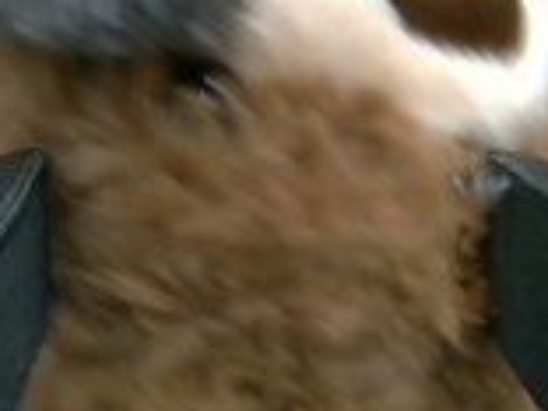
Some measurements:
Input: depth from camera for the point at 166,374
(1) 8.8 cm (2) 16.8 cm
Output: 1
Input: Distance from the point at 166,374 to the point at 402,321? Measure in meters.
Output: 0.027 m.
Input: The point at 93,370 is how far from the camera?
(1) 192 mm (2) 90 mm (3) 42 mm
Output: 2
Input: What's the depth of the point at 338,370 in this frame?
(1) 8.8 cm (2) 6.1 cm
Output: 1
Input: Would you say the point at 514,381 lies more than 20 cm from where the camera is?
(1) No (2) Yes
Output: 1
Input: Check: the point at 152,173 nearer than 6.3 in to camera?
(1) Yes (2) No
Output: 1
